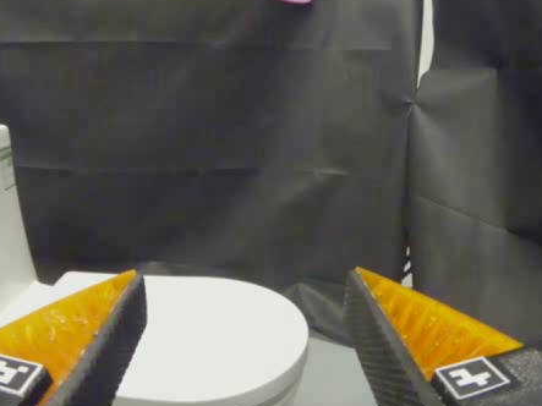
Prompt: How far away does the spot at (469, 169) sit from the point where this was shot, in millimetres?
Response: 794 millimetres

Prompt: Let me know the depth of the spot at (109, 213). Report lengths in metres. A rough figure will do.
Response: 1.16 metres

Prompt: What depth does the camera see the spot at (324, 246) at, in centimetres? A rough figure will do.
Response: 124 centimetres

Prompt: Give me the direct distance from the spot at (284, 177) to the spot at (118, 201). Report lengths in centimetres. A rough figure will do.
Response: 51 centimetres

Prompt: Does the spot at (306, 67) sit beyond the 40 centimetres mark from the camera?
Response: Yes

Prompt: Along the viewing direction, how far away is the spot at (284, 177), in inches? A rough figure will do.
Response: 47 inches

